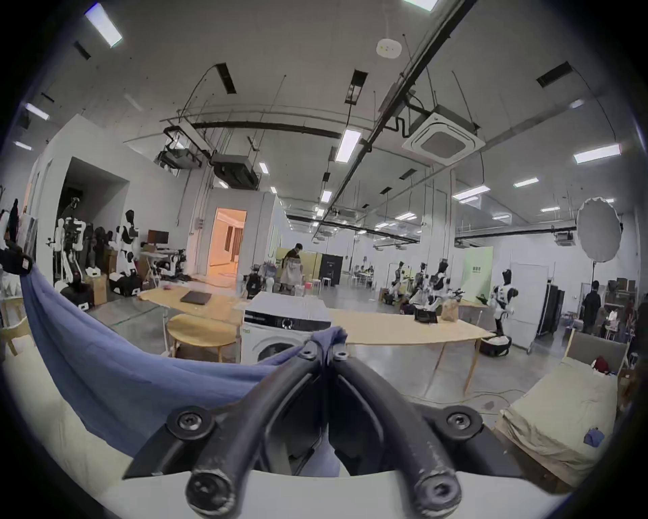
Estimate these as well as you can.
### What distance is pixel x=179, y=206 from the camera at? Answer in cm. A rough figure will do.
Maybe 470 cm.

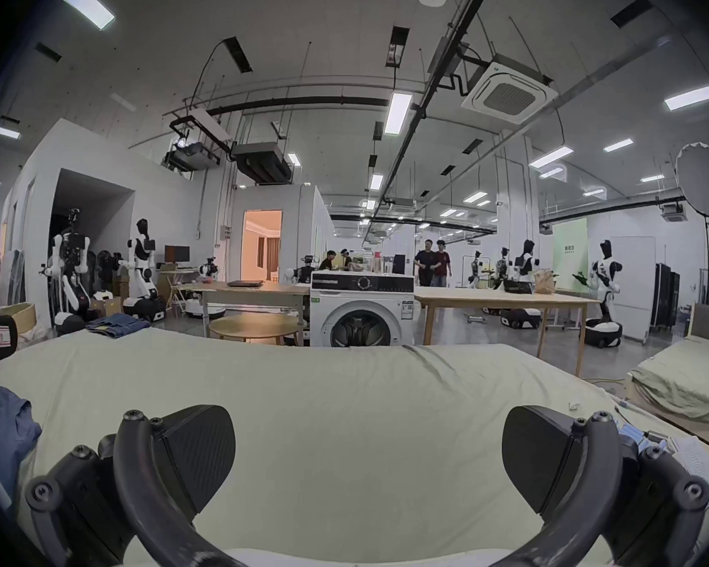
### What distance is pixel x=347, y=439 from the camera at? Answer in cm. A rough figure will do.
Maybe 36 cm.

